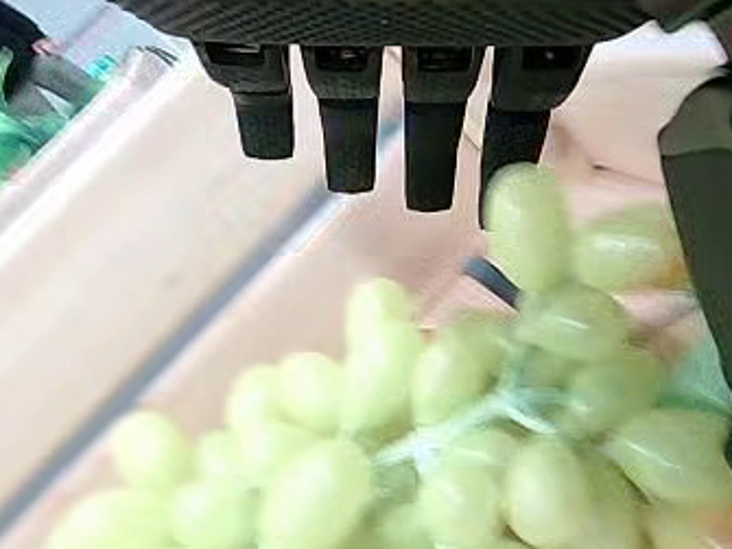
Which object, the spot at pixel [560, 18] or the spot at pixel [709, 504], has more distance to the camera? spot at pixel [709, 504]
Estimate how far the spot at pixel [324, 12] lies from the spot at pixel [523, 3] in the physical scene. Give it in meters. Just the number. 0.022
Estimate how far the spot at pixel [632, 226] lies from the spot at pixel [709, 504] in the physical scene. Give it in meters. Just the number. 0.057
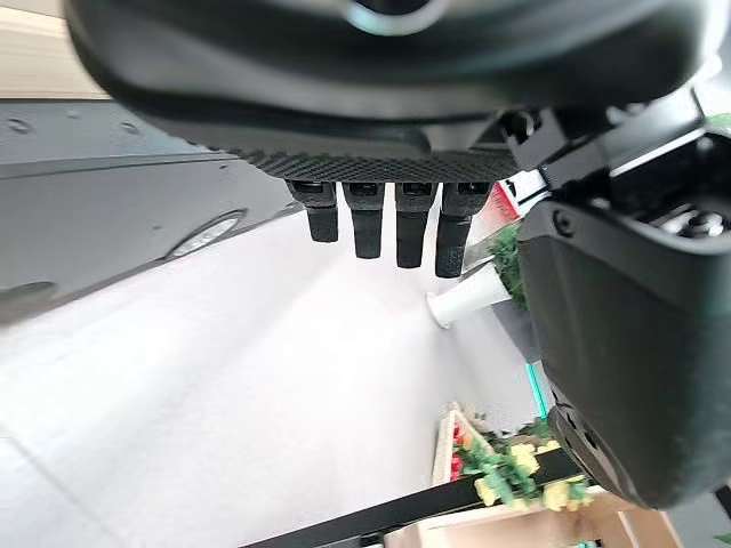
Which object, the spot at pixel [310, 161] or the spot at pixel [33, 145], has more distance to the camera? spot at pixel [33, 145]
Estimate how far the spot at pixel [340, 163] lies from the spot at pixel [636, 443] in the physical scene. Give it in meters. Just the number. 0.079
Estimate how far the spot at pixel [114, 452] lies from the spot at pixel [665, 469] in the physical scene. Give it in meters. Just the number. 0.674
